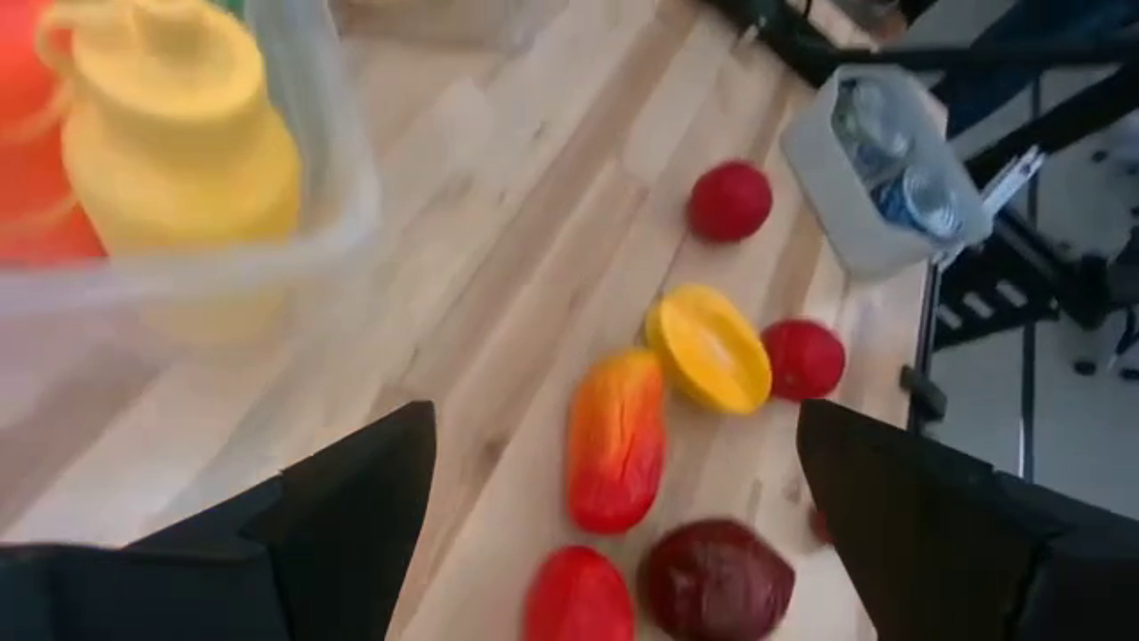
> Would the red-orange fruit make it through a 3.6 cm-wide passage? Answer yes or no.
No.
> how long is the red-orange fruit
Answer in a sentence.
It's 10.8 cm long.
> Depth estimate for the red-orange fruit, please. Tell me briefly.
Roughly 33.7 cm from the viewpoint.
